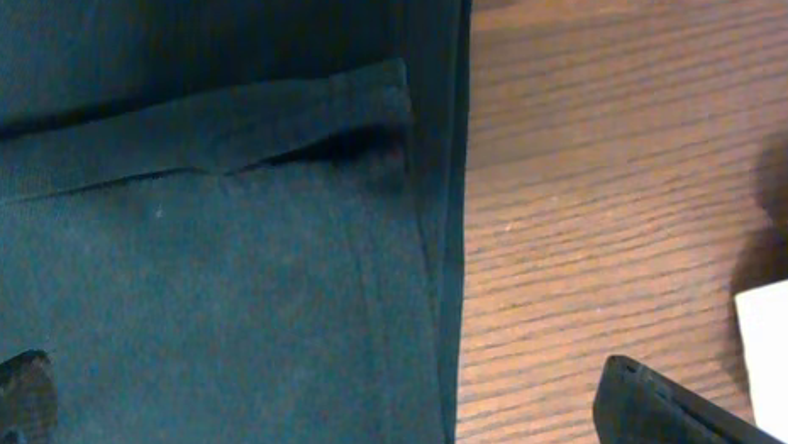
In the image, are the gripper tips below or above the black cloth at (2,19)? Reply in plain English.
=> The gripper tips appear below the black cloth at (2,19) in the image.
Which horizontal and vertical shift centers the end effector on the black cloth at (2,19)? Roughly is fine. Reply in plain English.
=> Translate 8 centimeters to the left and 5 centimeters up.
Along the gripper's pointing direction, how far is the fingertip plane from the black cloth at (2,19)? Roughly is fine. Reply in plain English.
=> About 7 centimeters along the axis.
